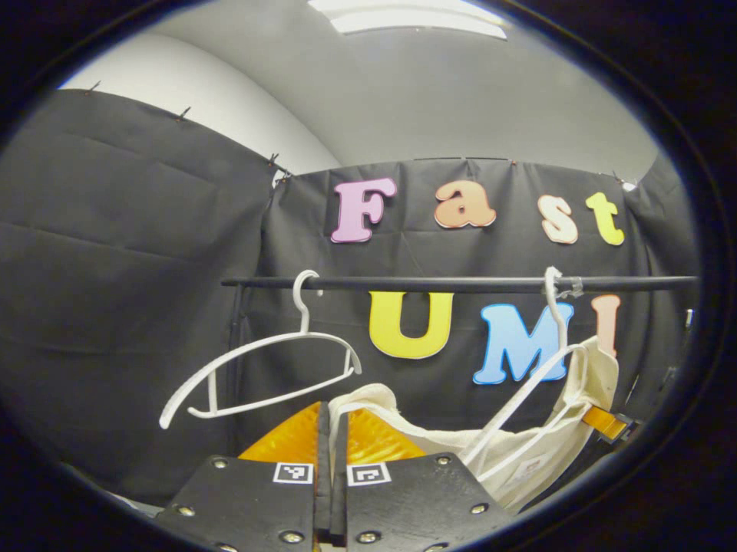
Query: I want to know how far the point at (528, 307) is from the camera.
Result: approximately 755 millimeters
Query: I want to know how far the point at (320, 298) is from the camera.
Result: approximately 976 millimeters
Query: I want to know how far the point at (438, 148) is from the camera.
Result: approximately 2434 millimeters
Query: I want to know how far the point at (390, 220) is from the camera.
Result: approximately 1031 millimeters
Query: I want to know how far the point at (187, 346) is from the camera.
Result: approximately 732 millimeters
